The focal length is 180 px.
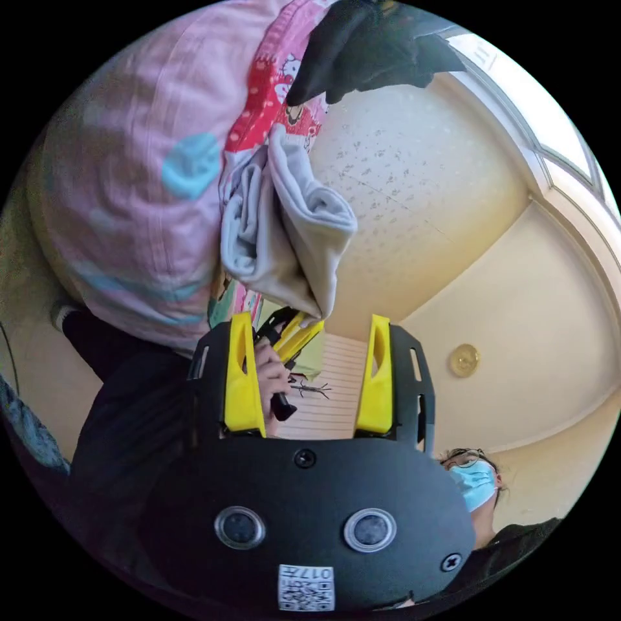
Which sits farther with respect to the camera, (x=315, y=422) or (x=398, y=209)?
(x=315, y=422)

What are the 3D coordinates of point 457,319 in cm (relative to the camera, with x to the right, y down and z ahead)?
(202.8, 3.7, 208.7)

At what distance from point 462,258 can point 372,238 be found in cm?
132.4

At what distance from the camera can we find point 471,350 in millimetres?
1804

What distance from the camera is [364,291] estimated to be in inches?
96.34

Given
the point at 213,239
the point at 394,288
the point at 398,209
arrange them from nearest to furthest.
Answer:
1. the point at 213,239
2. the point at 398,209
3. the point at 394,288

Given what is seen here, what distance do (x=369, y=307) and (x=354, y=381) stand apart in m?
1.317

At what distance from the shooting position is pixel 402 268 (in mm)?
2077

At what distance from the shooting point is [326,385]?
9.340 ft

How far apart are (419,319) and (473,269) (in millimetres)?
1183

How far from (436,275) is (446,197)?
1.124 meters

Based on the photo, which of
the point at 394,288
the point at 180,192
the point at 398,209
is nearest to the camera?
the point at 180,192

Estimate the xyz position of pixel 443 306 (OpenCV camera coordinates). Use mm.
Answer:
(1979, -145, 2342)

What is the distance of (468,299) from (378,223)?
168.7 centimetres

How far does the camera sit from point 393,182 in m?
1.280

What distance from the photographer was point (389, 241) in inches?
70.80

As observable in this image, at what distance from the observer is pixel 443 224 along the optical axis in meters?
1.526

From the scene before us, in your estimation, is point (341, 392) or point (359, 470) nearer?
point (359, 470)

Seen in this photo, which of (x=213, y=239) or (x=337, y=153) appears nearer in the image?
(x=213, y=239)

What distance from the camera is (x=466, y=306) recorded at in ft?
6.493

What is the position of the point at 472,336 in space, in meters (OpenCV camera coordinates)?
(2.083, 0.252, 1.821)

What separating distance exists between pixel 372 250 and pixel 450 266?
1175 millimetres

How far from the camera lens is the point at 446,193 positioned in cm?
124.3
